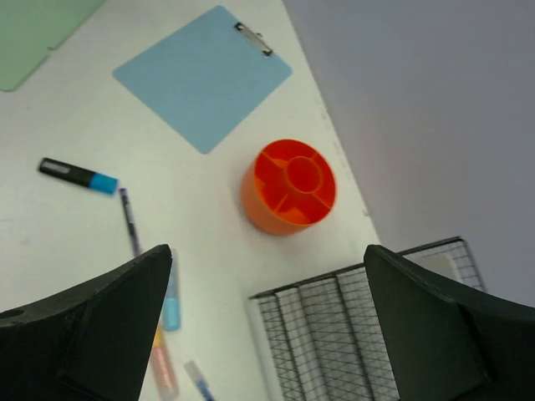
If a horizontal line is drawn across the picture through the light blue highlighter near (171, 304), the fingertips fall above it.
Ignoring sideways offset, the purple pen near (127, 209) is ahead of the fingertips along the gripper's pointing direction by 24.6 cm.
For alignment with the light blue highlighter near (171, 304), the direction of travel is left.
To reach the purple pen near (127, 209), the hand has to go left.
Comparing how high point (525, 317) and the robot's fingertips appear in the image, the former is lower.
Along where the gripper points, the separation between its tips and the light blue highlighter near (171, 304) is 12.4 cm.
